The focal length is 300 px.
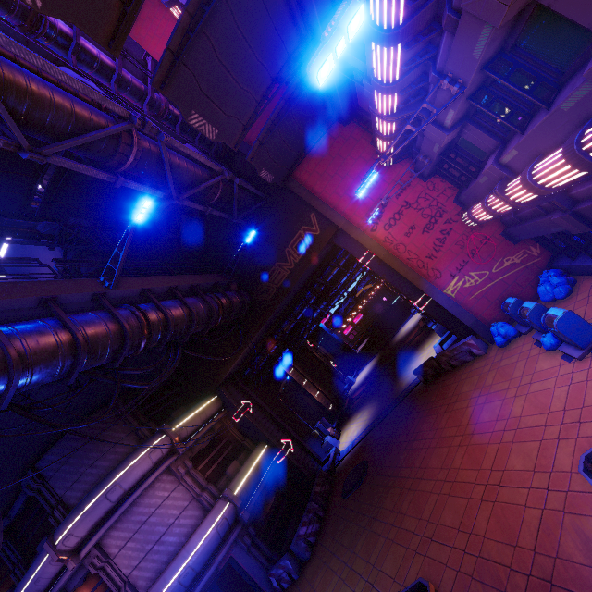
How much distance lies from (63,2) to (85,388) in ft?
29.8

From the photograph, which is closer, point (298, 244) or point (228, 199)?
point (228, 199)

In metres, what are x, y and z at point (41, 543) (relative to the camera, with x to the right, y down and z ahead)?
(-12.36, 12.00, 14.36)

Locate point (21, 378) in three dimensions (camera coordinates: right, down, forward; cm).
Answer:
(-637, 192, 688)

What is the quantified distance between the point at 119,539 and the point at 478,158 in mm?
21606

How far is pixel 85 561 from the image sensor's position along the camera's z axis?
1341 cm

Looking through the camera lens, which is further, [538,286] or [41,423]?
[538,286]

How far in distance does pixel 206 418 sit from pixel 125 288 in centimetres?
1126

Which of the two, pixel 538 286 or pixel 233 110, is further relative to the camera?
pixel 538 286

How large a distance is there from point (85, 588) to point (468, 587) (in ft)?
58.4

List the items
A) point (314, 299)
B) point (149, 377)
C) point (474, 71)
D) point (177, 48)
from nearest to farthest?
point (474, 71)
point (177, 48)
point (149, 377)
point (314, 299)

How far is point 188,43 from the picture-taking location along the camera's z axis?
6.71 m

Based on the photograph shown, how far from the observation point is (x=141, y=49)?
38.0ft

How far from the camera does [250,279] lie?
18750 millimetres

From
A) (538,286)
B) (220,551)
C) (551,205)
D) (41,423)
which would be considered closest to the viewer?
(41,423)

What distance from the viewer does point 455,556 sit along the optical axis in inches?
288

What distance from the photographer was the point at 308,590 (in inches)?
460

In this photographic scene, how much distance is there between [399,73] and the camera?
7.46 m

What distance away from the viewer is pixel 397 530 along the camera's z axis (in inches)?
386

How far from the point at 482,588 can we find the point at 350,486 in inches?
376

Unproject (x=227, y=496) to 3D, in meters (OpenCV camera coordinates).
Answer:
(-3.46, 10.04, 14.84)

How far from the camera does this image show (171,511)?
1411 centimetres

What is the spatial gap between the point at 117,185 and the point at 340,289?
16.3m
